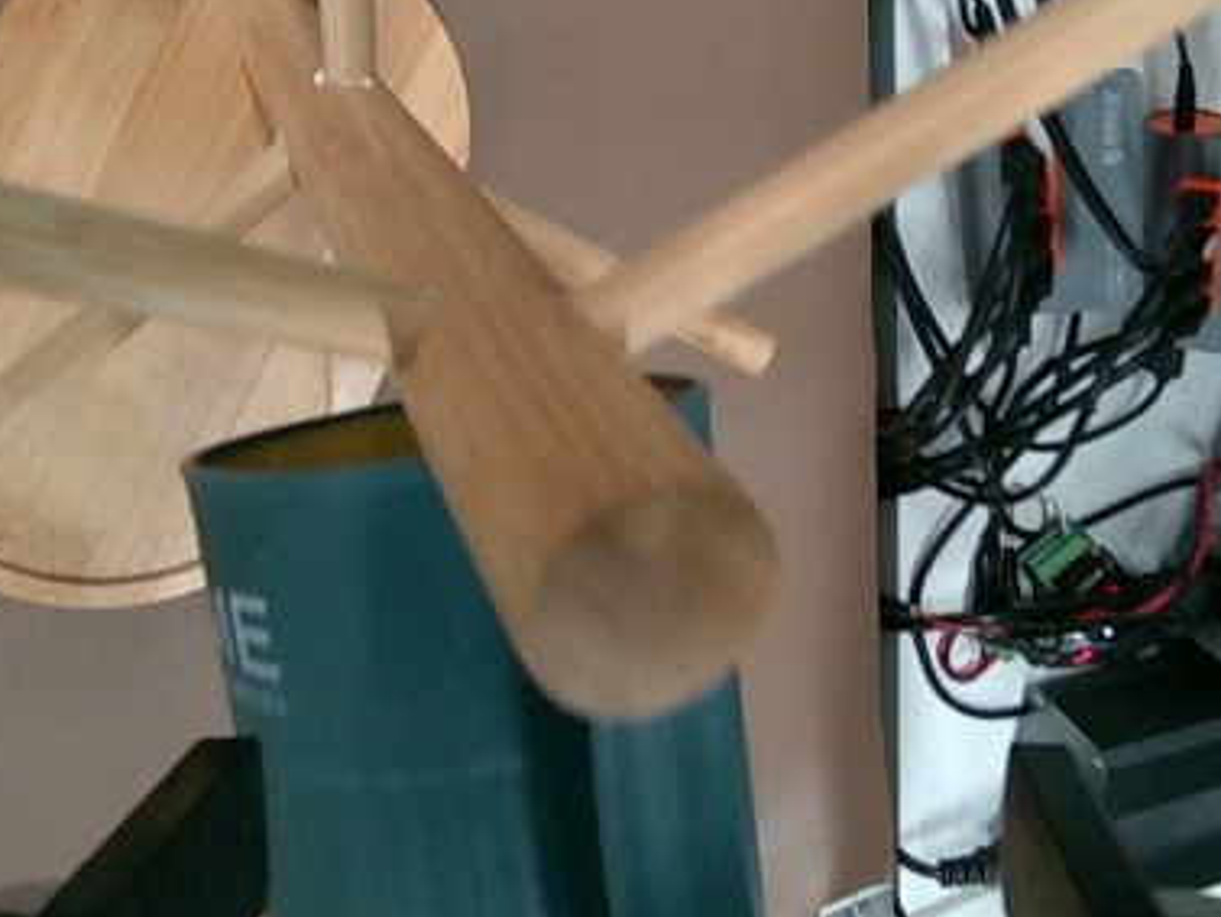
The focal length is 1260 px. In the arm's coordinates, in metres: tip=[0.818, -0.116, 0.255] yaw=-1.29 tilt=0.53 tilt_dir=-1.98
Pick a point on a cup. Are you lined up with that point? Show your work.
Cup: at (480, 814)
Spot straight below the gripper: (634, 816)
Gap right in the image ~ -0.020 m
Gap up in the image ~ 0.011 m
Image right, in the arm's axes = (cos(yaw), sin(yaw)) = (cos(-1.29), sin(-1.29)) = (0.277, -0.961)
Image up, in the arm's axes = (-sin(yaw), cos(yaw)) = (0.961, 0.277)
Move = gap right * image right + gap up * image up = -0.020 * (0.277, -0.961) + 0.011 * (0.961, 0.277) = (0.005, 0.022) m
Goal = tip + move = (0.818, -0.116) + (0.005, 0.022) = (0.823, -0.094) m
Length of the move = sqrt(0.005**2 + 0.022**2) = 0.023 m
Lined up (within 0.02 m)? 0.023 >= 0.02, so no
